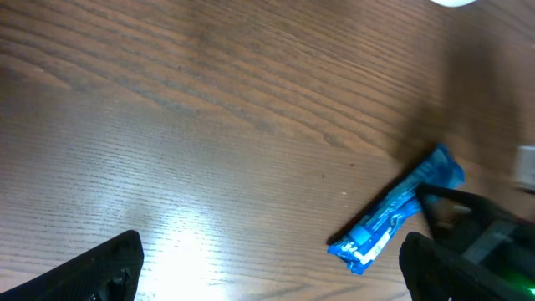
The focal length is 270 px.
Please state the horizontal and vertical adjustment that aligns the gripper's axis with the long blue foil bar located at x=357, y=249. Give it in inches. right 4.2, down 7.1
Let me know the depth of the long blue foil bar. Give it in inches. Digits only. 13.0
